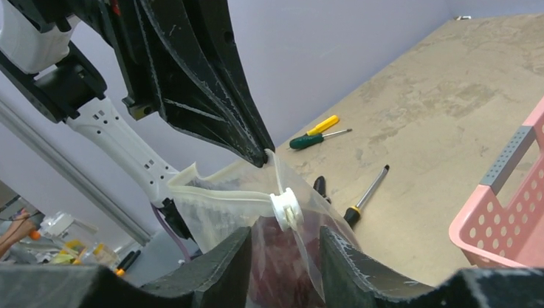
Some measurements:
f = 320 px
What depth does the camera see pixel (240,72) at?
20.3 centimetres
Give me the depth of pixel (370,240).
41.4 centimetres
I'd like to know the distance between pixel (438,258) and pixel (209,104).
29.1 centimetres
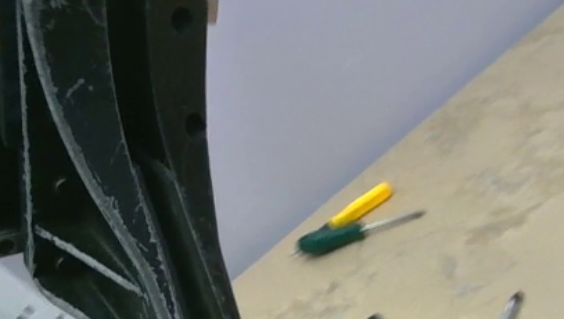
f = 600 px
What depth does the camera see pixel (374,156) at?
85.1 centimetres
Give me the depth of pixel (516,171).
61.5 centimetres
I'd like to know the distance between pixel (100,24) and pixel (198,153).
4.7 centimetres
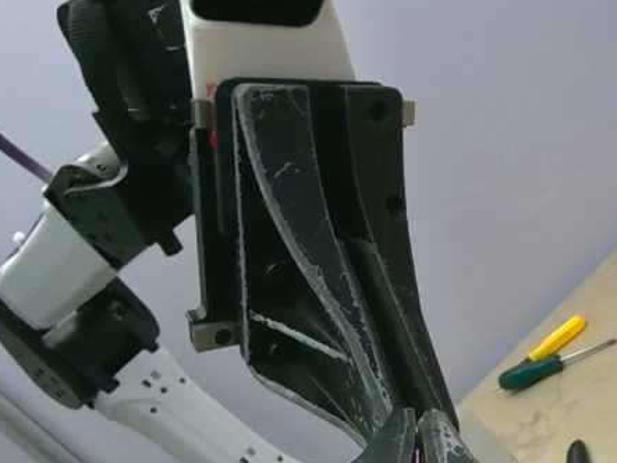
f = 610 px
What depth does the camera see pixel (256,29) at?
20.9 centimetres
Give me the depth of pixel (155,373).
53.9 centimetres
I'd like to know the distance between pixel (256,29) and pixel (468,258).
66.3 centimetres
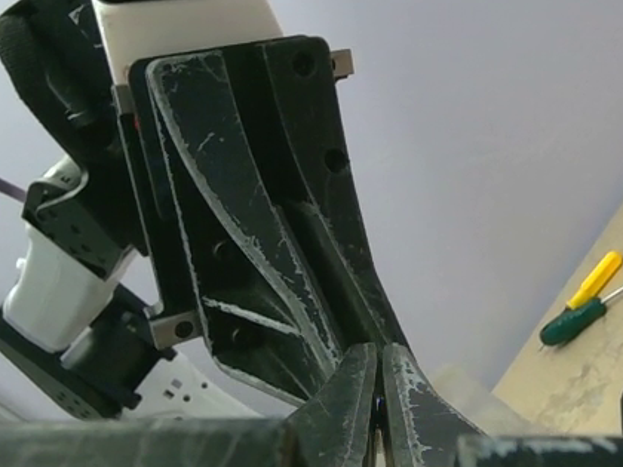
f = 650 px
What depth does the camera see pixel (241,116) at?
19.9 centimetres
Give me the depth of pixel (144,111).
19.8 centimetres
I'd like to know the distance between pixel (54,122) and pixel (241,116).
13.1 centimetres
